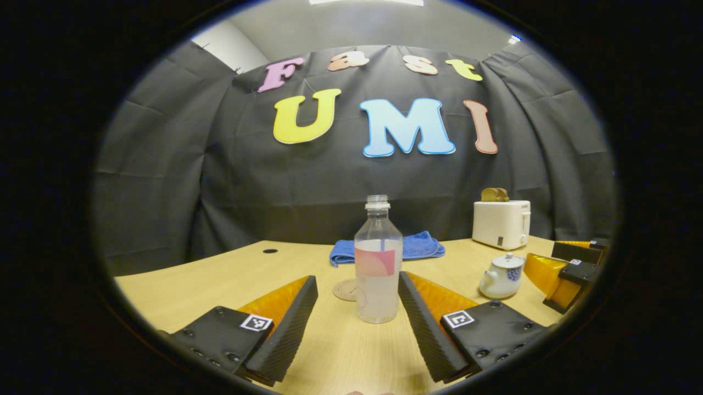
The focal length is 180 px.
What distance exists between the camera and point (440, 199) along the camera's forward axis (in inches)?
24.42

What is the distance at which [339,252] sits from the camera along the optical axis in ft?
1.694

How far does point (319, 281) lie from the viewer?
14.75 inches

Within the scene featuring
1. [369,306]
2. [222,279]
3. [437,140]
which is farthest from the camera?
[437,140]

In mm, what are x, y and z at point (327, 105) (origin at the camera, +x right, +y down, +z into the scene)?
(-106, -472, 659)

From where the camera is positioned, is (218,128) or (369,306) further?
(218,128)

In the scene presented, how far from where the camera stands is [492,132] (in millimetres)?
580

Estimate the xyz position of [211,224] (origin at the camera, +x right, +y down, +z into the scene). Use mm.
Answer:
(-745, 145, 708)

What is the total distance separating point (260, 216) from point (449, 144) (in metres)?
0.890

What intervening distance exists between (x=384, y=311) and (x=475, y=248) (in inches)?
18.82

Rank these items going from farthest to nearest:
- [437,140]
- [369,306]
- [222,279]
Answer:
1. [437,140]
2. [222,279]
3. [369,306]

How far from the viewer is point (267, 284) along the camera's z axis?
339 mm

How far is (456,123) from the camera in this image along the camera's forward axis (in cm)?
60.1

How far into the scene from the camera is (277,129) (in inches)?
26.34

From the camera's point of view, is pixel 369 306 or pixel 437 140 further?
pixel 437 140

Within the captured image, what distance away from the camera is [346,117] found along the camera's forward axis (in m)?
0.655

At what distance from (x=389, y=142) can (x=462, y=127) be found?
1.184 ft

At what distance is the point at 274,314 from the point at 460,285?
35.6cm

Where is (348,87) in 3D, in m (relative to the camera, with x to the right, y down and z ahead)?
(-0.014, -0.590, 0.654)

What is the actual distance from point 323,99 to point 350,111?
0.148 metres

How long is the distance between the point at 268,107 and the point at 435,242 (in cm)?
99.8

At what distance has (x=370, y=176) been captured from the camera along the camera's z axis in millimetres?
648

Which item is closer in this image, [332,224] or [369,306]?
[369,306]
